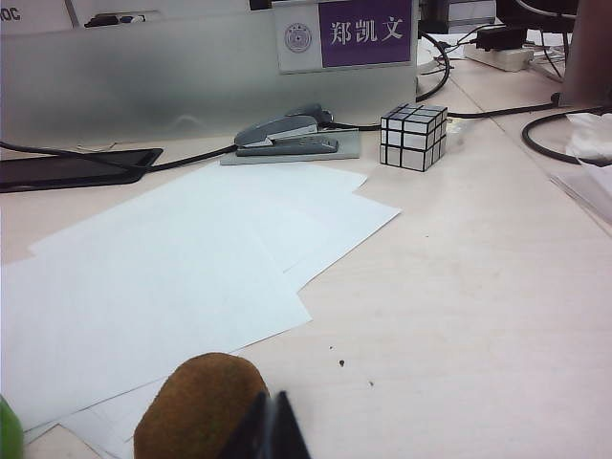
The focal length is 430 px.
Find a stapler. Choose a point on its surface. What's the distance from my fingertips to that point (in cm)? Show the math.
Where the fingertips would meet: at (270, 397), depth ~ 9.6 cm
Stapler: at (296, 136), depth ~ 56.1 cm
Forward = object depth - fingertip depth = 56.1 - 9.6 = 46.5 cm
Right of the fingertips ~ -1.0 cm
Down from the fingertips ~ -15.6 cm
Total distance = sqrt(forward**2 + right**2 + down**2) = sqrt(46.5**2 + (-1.0)**2 + (-15.6)**2) = 49.1 cm
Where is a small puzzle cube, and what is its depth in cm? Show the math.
Location: (413, 129)
Edges: (382, 136), (446, 138)
Size in the image = sqrt((446 - 382)**2 + (138 - 136)**2) = 64 px
Physical size ~ 7.6 cm
Depth = focal length * physical size / size in the image = 430 * 7.6 / 64 = 51.1 cm
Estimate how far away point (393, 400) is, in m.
0.25
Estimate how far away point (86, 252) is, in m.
0.41
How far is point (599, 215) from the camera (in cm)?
38.6
